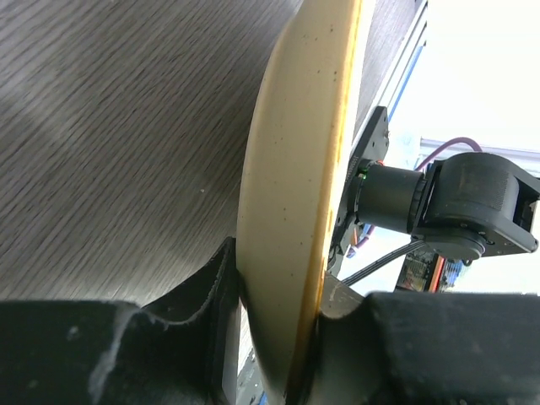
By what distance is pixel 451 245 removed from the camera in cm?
26.6

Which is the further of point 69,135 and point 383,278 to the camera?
point 383,278

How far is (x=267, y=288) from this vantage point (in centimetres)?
8.4

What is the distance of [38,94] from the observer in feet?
0.31

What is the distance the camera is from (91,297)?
123 mm

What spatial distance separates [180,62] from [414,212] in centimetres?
24.1

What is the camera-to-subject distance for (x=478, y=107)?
55.6 cm

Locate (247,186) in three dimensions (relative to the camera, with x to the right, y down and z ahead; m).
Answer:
(-0.006, -0.005, 0.093)

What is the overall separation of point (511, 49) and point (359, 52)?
0.54 meters

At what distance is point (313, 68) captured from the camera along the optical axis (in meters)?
0.07

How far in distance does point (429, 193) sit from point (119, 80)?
0.883 feet

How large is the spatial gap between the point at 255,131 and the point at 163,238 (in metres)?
0.08

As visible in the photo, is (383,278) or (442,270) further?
(442,270)

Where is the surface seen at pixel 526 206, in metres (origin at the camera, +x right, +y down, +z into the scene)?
(0.209, 0.002, 0.268)

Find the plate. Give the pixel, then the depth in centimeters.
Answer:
[295, 194], 7.5 centimeters

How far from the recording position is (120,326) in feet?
0.11

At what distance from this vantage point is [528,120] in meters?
0.54

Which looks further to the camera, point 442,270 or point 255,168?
point 442,270
